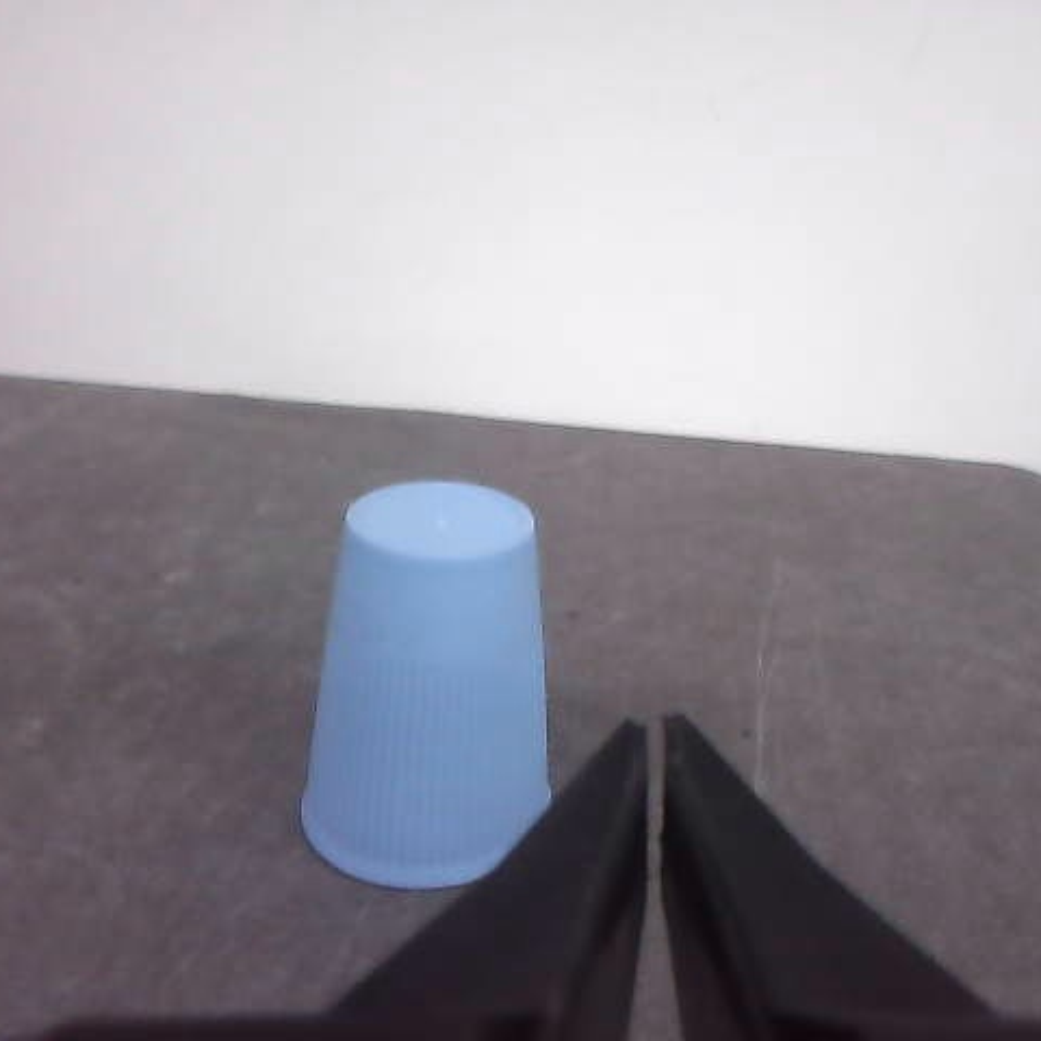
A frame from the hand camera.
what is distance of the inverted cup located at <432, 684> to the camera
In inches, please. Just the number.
11.4
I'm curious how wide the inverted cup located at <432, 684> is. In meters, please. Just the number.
0.070
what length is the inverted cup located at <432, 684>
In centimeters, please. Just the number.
12.8
